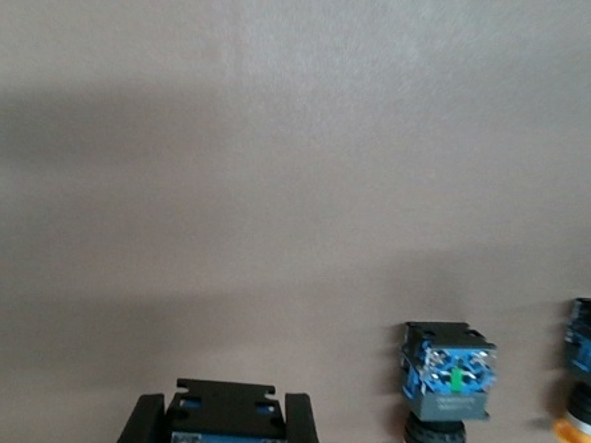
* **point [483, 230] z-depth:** 25.3 centimeters
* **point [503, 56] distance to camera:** 23.1 centimeters
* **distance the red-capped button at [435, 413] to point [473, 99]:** 14.5 centimeters
